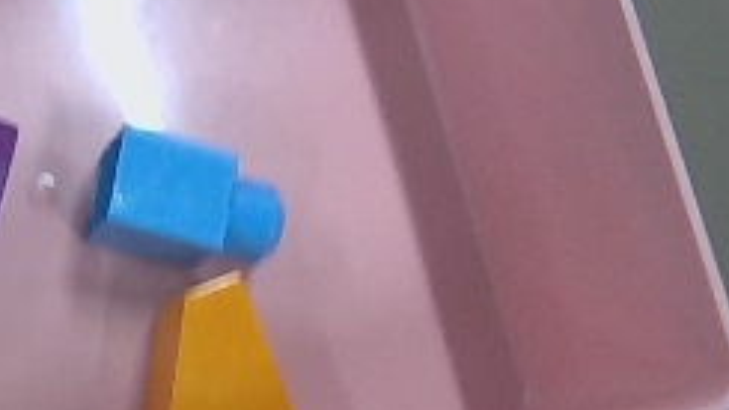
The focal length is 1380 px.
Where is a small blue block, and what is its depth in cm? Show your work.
Location: (174, 197)
Edge pixels: (98, 183), (282, 220)
Size in pixels = √((282 - 98)² + (220 - 183)²) = 188 px
True size ≈ 6.2 cm
Depth = focal length · true size / size in pixels = 1380 · 6.2 / 188 = 45.5 cm
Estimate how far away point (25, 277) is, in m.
0.443
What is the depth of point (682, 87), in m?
0.533
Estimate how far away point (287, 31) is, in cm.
48.5
